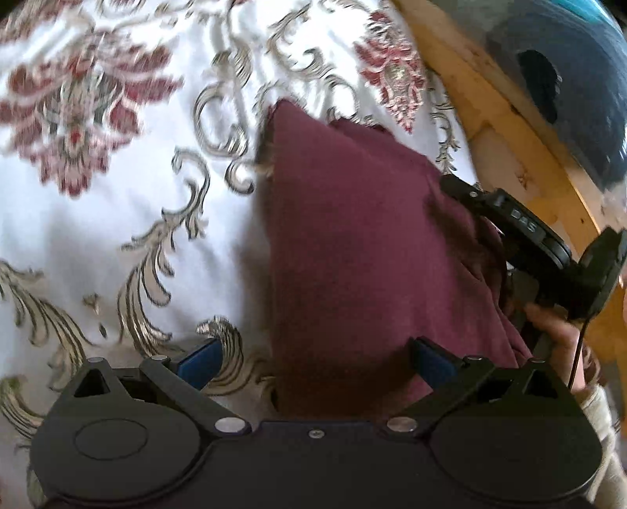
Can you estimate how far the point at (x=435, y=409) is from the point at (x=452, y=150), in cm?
About 41.4 cm

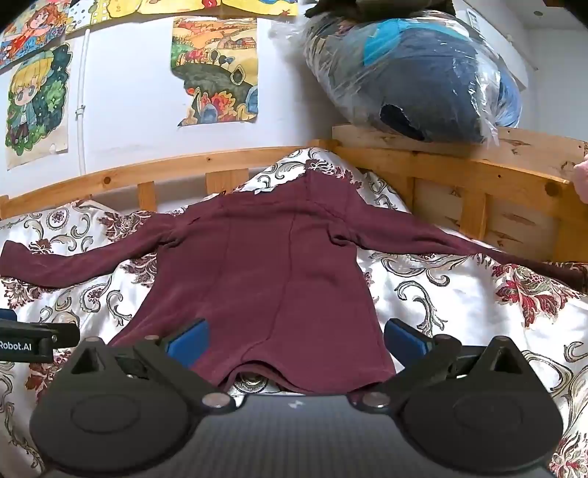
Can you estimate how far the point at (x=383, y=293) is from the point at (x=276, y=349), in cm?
About 15.1 cm

